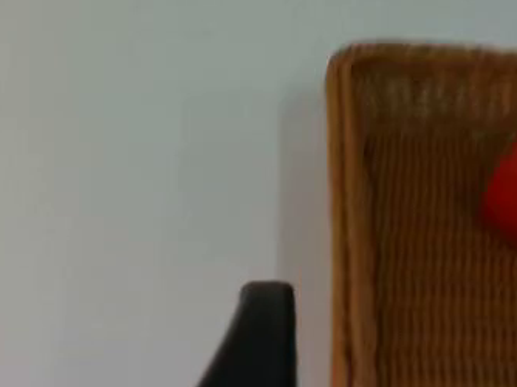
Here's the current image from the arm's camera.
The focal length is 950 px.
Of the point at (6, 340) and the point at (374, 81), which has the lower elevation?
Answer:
the point at (6, 340)
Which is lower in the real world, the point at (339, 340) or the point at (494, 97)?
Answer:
the point at (494, 97)
